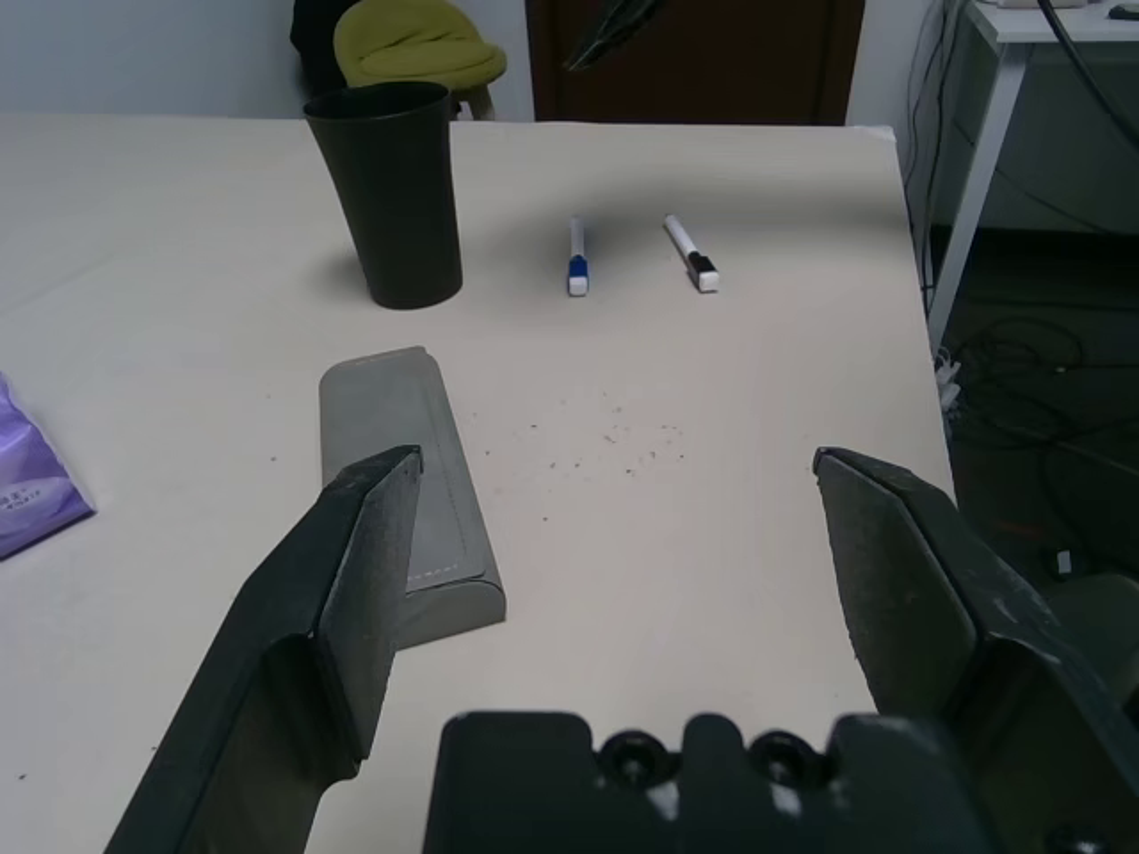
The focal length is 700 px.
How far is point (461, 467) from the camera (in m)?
0.28
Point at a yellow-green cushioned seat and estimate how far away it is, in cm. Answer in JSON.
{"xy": [419, 38], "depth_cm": 169.6}
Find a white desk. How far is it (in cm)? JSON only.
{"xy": [1022, 27], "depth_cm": 115.8}
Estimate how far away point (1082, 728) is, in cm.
6.6
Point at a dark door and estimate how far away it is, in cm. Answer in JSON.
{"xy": [712, 57], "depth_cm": 194.4}
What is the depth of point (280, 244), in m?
0.53
